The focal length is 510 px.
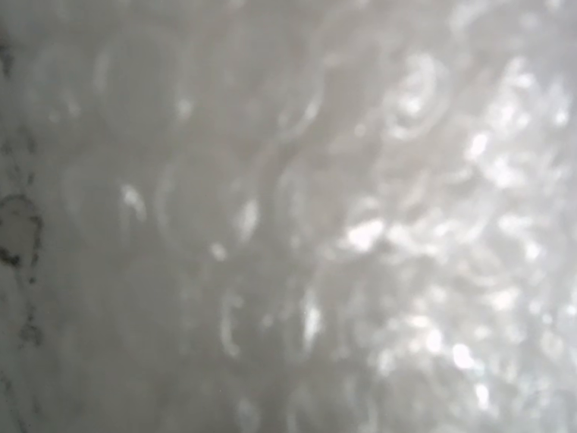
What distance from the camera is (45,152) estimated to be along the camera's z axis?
0.241ft

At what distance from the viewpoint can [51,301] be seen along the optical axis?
0.261ft

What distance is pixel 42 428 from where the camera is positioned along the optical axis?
0.271 ft

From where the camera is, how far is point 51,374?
82 mm

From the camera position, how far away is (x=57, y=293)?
79mm
